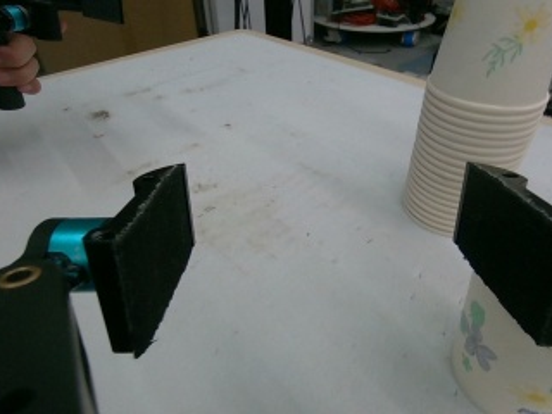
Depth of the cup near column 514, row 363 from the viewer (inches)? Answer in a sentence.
I'd say 5.6 in.
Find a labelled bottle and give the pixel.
No labelled bottle in view, so I can't say.
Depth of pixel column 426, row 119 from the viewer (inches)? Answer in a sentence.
The camera is 9.5 in from pixel column 426, row 119.
